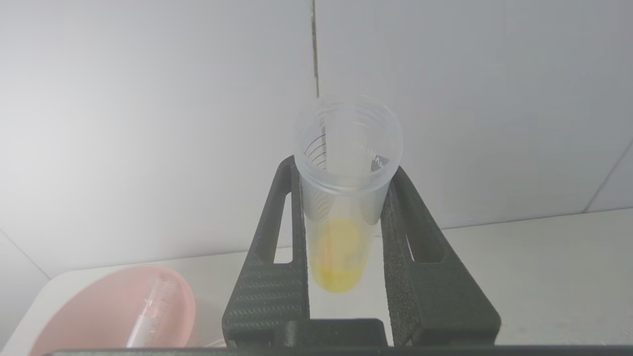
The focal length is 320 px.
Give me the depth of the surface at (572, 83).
I'd estimate 0.337 m.
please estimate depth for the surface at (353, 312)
Somewhere near 0.383 m.
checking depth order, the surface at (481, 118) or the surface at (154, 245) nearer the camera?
The surface at (481, 118) is the nearer one.
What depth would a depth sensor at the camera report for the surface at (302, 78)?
Maybe 0.308 m.
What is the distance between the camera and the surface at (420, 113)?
The camera is 0.345 m from the surface at (420, 113).
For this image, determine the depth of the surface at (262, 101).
Maybe 0.319 m.
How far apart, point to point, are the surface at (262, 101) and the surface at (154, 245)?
Around 0.267 m, point to point.
